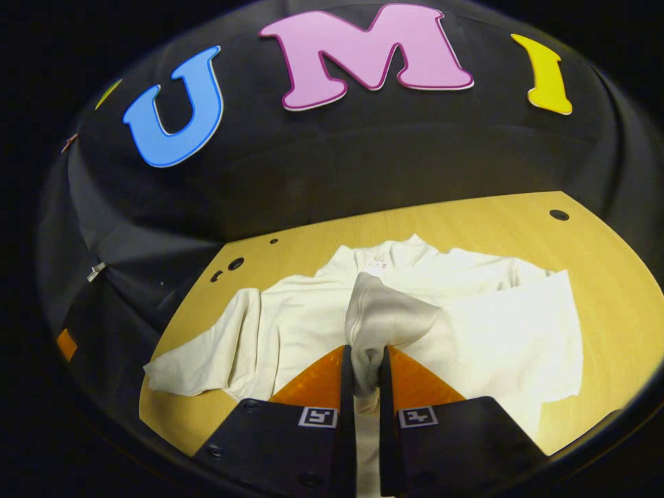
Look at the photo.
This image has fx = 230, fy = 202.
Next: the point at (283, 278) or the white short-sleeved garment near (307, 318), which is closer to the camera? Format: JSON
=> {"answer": "white short-sleeved garment near (307, 318)"}
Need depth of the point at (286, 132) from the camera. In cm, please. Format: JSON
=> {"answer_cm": 39}
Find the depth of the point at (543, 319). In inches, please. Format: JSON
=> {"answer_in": 6}
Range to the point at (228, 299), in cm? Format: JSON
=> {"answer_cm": 44}
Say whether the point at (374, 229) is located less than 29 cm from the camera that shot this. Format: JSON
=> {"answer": false}
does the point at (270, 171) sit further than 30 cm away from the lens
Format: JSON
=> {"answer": true}
